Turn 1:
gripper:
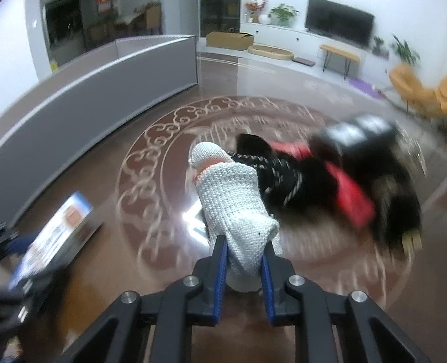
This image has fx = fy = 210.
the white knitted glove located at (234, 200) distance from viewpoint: 12 cm.
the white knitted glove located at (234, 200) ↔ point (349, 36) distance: 293 cm.
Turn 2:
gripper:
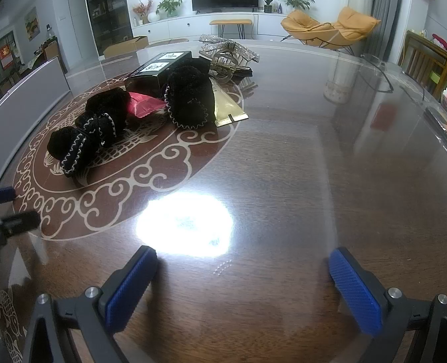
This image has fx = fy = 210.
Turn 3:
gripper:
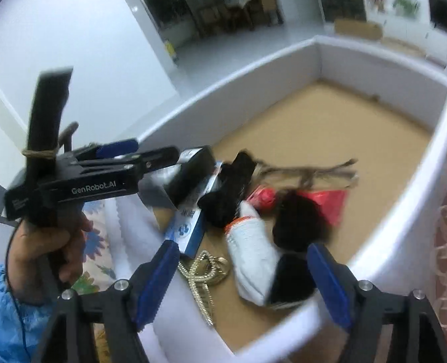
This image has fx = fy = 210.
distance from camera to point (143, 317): 6 cm.
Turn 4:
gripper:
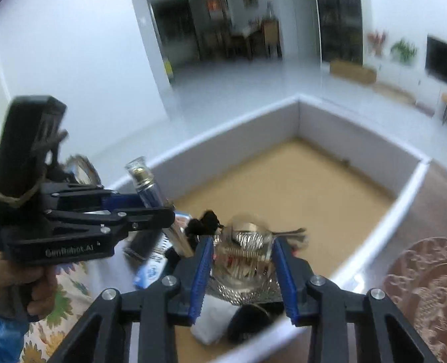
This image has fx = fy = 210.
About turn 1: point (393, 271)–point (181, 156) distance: 26 cm.
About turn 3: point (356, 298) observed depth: 6 cm.
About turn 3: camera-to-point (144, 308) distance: 7 cm.
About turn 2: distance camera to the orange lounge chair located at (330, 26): 105 cm.
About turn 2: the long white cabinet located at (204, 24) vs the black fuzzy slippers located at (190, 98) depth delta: 183 cm.
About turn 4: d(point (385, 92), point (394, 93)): 13 cm.
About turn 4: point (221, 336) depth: 22 cm.
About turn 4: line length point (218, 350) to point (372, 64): 315 cm.
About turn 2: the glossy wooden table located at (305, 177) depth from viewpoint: 13 cm.
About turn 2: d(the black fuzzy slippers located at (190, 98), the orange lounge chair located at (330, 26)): 165 cm.
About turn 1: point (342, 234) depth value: 16 cm.
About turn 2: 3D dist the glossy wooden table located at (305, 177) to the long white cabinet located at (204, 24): 274 cm.
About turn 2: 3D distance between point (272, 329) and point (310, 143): 14 cm.
